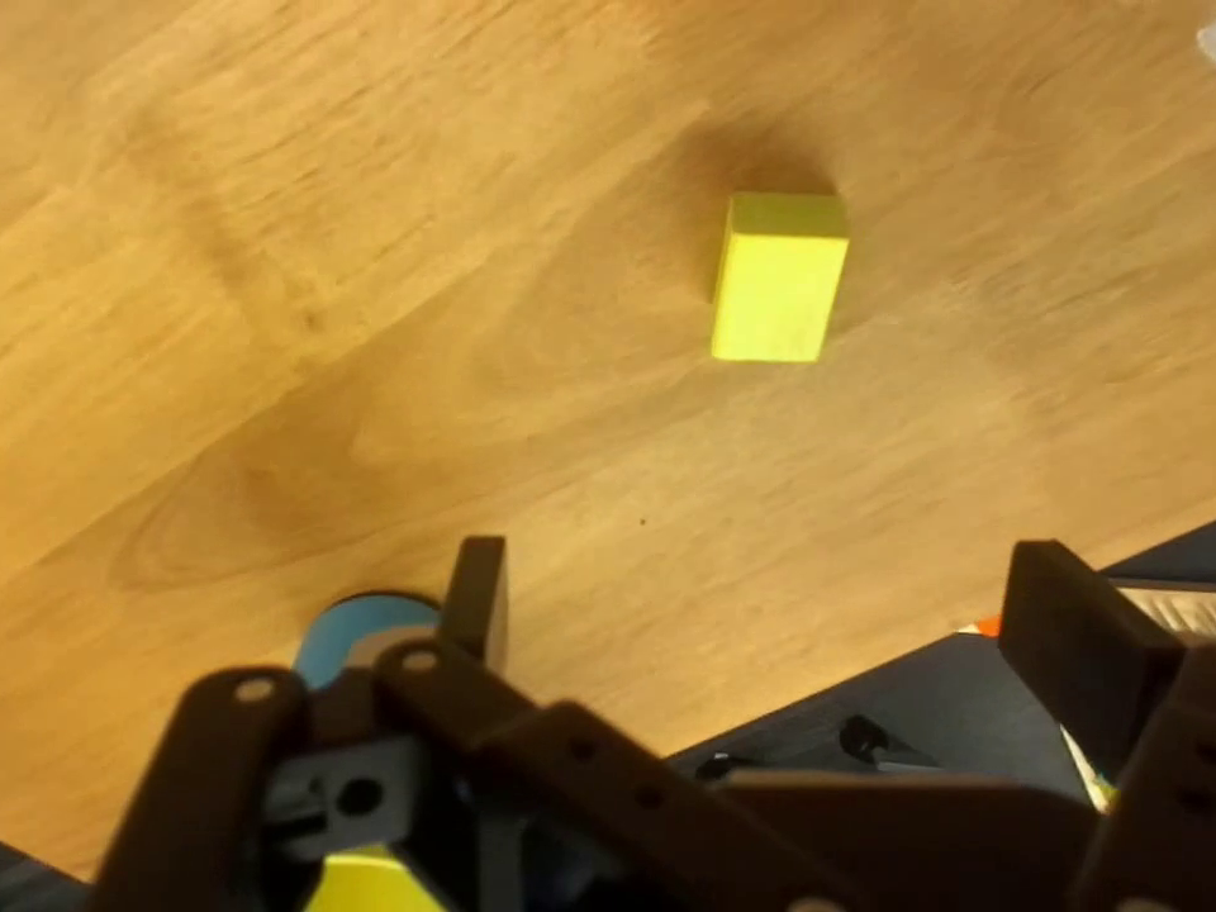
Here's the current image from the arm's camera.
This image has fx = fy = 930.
Measured across, the yellow cube at (784, 251) comes to 0.029 m.
The camera is separated from the yellow cube at (784, 251) by 0.221 m.
From one end to the other, the yellow cube at (784, 251) is roughly 0.043 m.
